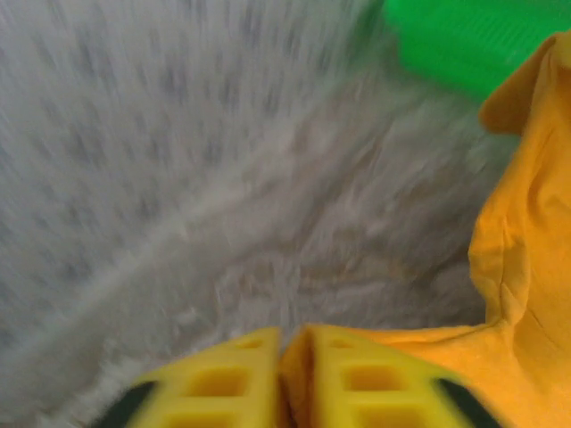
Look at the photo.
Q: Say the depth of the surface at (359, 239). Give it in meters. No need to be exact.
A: Around 0.44 meters.
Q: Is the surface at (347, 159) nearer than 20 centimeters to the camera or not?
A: Nope.
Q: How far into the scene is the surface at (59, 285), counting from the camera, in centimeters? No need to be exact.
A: Approximately 43 centimeters.
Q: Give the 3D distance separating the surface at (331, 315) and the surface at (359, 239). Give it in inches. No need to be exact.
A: ~4 inches
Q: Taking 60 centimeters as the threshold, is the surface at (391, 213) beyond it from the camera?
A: Nope.
